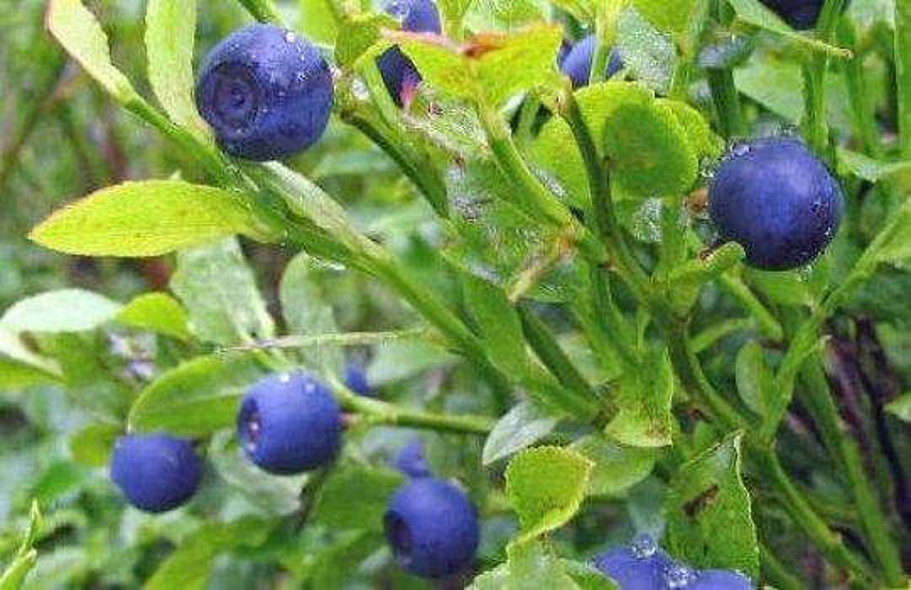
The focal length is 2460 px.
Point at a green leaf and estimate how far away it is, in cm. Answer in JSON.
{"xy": [145, 219], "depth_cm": 14.7}
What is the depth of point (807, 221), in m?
0.14
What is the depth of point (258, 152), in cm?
14.4
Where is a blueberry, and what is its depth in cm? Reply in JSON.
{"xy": [265, 93], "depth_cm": 14.2}
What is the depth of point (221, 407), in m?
0.19
